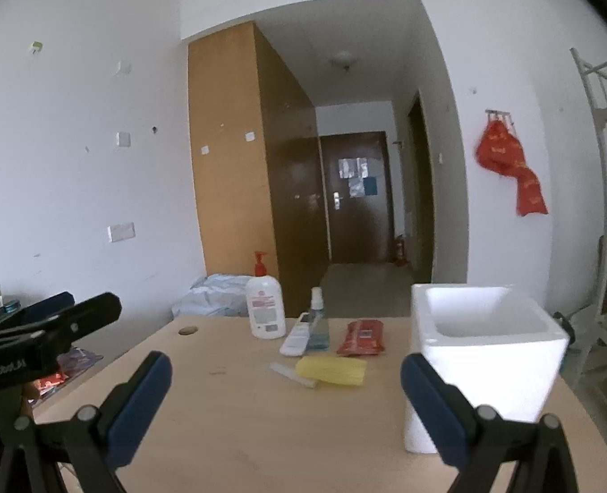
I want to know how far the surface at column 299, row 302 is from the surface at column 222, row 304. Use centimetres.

96 centimetres

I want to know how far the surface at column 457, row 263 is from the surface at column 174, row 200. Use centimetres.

193 centimetres

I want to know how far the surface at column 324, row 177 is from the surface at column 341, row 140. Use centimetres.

64 centimetres

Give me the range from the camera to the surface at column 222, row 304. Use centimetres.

148 centimetres

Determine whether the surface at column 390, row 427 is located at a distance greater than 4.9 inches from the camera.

Yes

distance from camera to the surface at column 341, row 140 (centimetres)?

389 centimetres

